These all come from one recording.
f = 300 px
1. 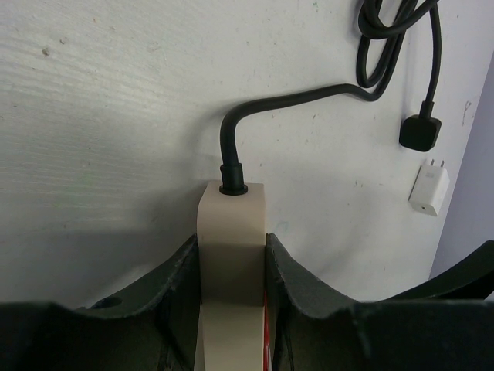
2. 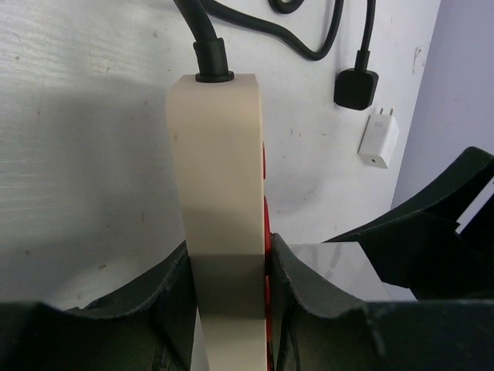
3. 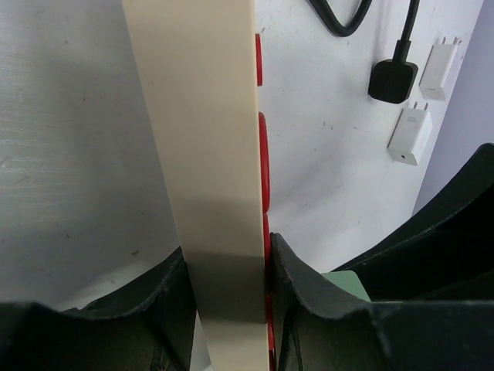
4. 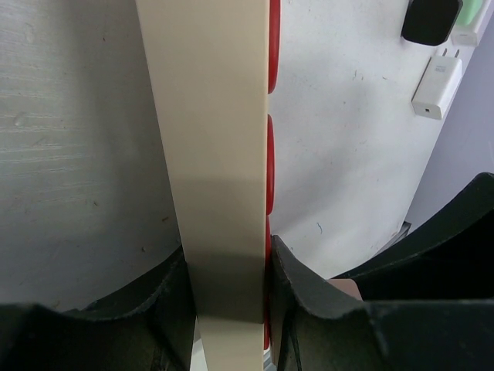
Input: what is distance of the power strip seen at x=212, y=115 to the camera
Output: 7.7 cm
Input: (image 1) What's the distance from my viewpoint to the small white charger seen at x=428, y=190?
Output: 39.8 cm
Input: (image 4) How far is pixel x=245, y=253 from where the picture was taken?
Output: 10.2 cm
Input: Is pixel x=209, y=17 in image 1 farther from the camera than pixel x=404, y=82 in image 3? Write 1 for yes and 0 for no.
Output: 0
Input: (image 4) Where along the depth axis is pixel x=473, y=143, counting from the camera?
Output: 60.4 cm
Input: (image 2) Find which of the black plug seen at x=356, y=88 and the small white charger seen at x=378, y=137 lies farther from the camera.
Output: The small white charger
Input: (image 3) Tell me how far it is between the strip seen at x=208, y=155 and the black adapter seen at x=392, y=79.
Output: 23.8 cm
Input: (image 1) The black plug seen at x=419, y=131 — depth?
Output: 31.9 cm
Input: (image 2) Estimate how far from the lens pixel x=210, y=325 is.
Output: 12.5 cm
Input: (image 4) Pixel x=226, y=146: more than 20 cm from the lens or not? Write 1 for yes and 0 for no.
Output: 0
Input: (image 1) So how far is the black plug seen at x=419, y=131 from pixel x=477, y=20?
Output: 28.9 cm
